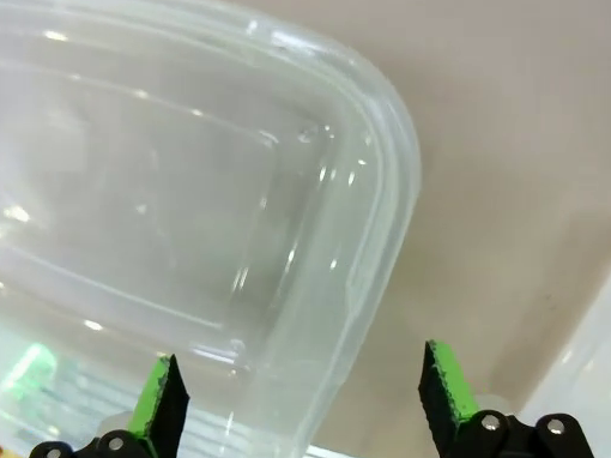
How much farther off is the point at (188, 173) than the point at (508, 455)? [inches] Use a full sentence.

With the point at (508, 455) set to zero depth, the point at (188, 173) sits at 4.9 inches.

Need depth of the point at (475, 7) from the camera. [inches] Use a full sentence.

In camera coordinates, the point at (475, 7) has a depth of 6.6 inches.

Need the closer of the point at (445, 115) and the point at (74, 233) to the camera. Use a full sentence.

The point at (445, 115) and the point at (74, 233) differ in depth, and the closer of them is the point at (445, 115).

What is the direct line distance between the point at (188, 173) and the point at (345, 37)? [inches] Use a full sentence.

Measured point to point, the point at (188, 173) and the point at (345, 37) are 3.9 inches apart.

Give me the depth of the point at (410, 1). [inches] Use a full sentence.

The picture puts the point at (410, 1) at a depth of 6.7 inches.

how far away is the point at (345, 37) from the camera in this shot
[inches] Use a full sentence.

Measured from the camera, the point at (345, 37) is 7.1 inches away.

